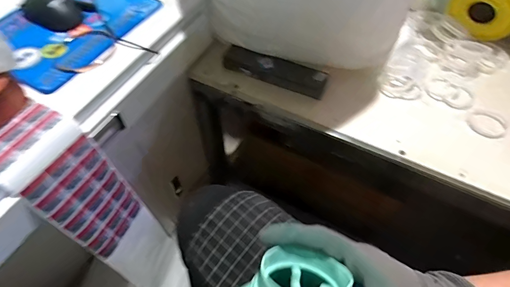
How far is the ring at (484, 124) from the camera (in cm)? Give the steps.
Edges: (466, 118), (507, 129)
Actual size: about 8.0 cm
Size in the image = sqrt((507 - 466)^2 + (129 - 118)^2) = 42 px
Focal length: about 330 px
Distance = focal length * actual size / size in the image = 330 * 8.0 / 42 = 62.9 cm
